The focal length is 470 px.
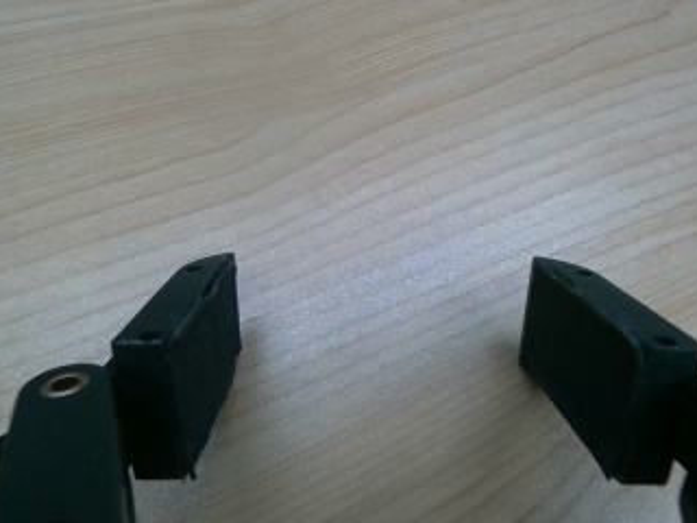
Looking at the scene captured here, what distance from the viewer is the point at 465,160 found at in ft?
0.445

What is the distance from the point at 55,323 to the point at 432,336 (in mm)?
87

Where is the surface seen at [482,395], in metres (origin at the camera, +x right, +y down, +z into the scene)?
(0.029, 0.029, 0.102)

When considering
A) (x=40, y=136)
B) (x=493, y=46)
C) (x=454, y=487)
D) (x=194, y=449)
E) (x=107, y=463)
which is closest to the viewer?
(x=107, y=463)

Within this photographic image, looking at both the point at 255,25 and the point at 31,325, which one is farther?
the point at 255,25

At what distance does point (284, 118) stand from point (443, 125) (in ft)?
0.157

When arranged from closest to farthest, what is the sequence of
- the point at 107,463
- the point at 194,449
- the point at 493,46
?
the point at 107,463 → the point at 194,449 → the point at 493,46

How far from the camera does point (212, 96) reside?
0.146 meters

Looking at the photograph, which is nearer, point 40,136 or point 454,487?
point 454,487

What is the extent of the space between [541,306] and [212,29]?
0.144 m

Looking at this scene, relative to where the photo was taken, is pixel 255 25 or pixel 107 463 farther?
pixel 255 25

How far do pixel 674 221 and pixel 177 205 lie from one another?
0.132 m

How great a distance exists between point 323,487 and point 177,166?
0.092 m

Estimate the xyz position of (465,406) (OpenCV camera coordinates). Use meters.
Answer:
(0.025, 0.031, 0.101)

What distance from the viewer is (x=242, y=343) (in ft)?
0.349

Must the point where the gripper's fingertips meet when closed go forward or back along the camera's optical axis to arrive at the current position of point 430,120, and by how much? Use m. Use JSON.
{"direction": "forward", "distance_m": 0.030}

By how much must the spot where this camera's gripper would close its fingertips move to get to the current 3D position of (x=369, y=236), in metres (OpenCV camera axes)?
(-0.001, -0.014, 0.008)

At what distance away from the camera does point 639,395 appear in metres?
0.064

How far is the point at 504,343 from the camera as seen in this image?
0.108 metres

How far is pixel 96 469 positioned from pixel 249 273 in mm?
70

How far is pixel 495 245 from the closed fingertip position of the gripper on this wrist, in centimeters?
3.4

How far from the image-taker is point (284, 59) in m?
0.156

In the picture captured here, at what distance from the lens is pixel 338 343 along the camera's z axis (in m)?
0.107

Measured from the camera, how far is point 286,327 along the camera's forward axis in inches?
4.27

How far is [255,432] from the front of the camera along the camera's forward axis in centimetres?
9.7

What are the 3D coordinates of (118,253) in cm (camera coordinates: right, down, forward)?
(-5.8, -0.2, 11.7)

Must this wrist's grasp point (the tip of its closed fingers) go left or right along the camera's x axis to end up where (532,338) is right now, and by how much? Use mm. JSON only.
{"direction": "right", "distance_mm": 29}
